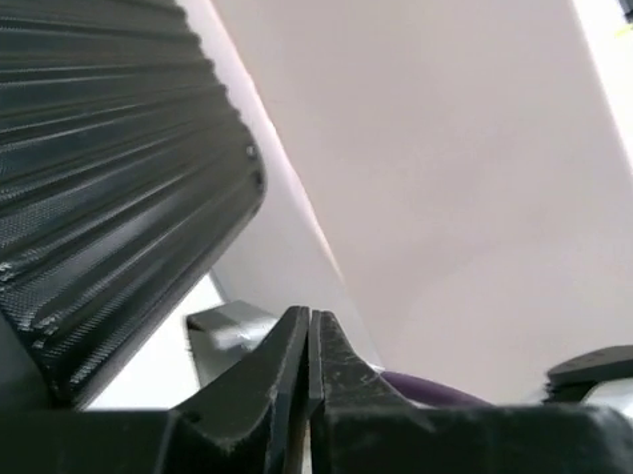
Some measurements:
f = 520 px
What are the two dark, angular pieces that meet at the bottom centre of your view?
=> Your gripper's fingers
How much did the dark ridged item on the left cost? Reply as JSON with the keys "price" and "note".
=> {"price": null, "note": "The price can't be told from the photo."}
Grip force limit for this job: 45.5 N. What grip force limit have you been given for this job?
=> 45.5 N
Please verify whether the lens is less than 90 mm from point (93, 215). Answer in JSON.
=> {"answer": false}
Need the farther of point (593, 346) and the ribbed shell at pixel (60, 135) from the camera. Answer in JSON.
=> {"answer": "point (593, 346)"}
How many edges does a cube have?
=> 12 edges
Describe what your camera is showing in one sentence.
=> A tilted close-up shows a dark ridged panel on the left, dark gripper fingers at the bottom, and pale, plain surfaces behind them.
